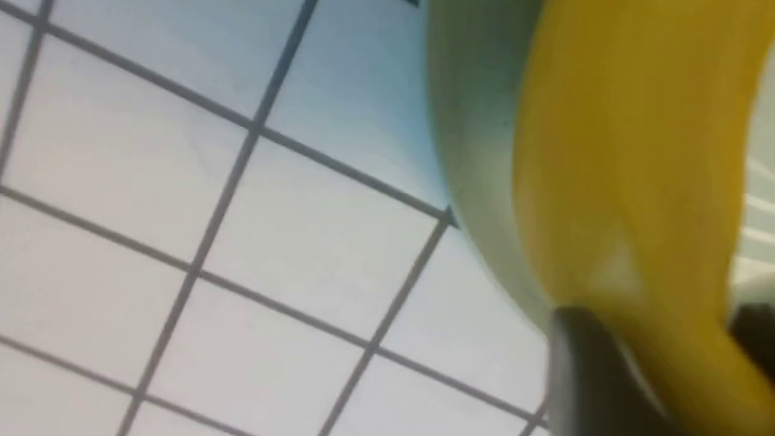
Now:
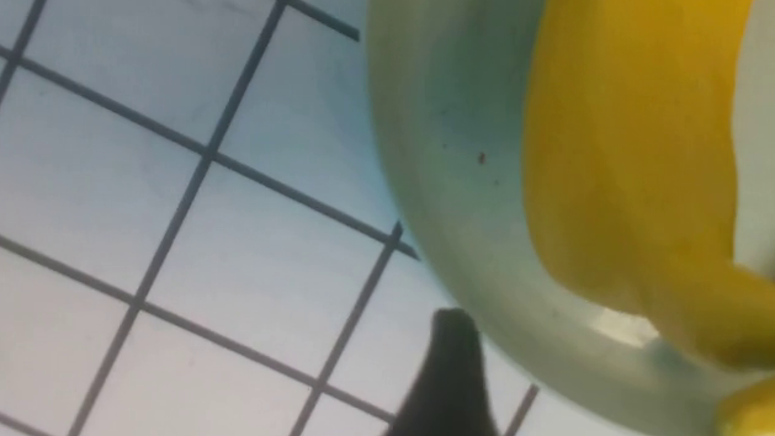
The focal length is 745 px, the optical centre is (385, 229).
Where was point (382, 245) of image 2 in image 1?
[435, 220]
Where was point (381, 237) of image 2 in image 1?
[433, 212]
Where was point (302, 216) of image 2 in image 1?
[354, 189]
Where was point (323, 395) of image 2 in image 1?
[376, 356]
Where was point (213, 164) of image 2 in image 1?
[261, 138]
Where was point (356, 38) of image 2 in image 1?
[414, 2]
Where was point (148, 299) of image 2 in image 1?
[204, 268]
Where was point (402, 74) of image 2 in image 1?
[461, 49]
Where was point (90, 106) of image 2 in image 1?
[130, 79]
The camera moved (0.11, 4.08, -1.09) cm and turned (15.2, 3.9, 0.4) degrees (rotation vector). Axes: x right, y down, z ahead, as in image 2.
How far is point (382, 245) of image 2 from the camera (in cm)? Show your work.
In image 1: (435, 220)
Lens distortion: small
Without the rotation = (435, 220) rotated by (-15.2, -3.9, -0.4) degrees = (385, 421)
Parallax in y = 421 - 245 = 176 px
Pixels from centre = 421 - 229 = 192 px
Depth = (focal length × move down - pixels from centre × move ahead) / parallax = (745 × 4.08 - 192 × (-1.09)) / 176 = (3039.6 - (-209.28)) / 176 = 3248.88 / 176 = 18.5 cm
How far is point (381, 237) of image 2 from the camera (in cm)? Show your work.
In image 1: (433, 212)
Lens distortion: small
Without the rotation = (433, 212) rotated by (-15.2, -3.9, -0.4) degrees = (383, 413)
Parallax in y = 413 - 237 = 176 px
Pixels from centre = 413 - 229 = 184 px
Depth = (focal length × move down - pixels from centre × move ahead) / parallax = (745 × 4.08 - 184 × (-1.09)) / 176 = (3039.6 - (-200.56)) / 176 = 3240.16 / 176 = 18.4 cm
